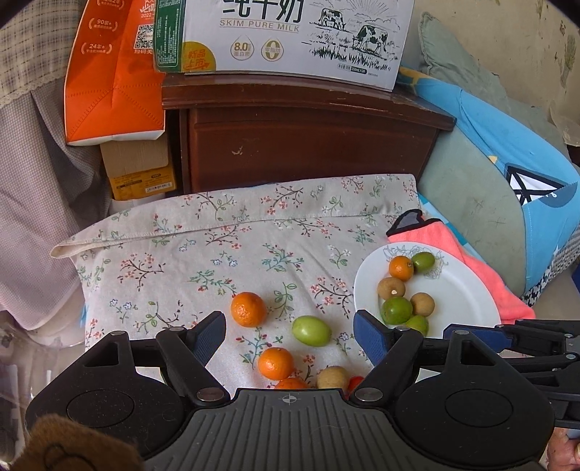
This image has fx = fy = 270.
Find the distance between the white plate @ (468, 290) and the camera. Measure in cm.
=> The depth is 30.0 centimeters.
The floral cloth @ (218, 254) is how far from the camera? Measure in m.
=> Roughly 0.308 meters from the viewpoint.
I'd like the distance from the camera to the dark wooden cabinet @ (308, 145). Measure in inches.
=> Approximately 14.3 inches.
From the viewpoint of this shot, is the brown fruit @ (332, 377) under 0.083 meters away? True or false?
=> false
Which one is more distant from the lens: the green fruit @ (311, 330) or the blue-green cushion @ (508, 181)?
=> The blue-green cushion is the more distant one.
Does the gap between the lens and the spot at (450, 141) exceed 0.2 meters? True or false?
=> true
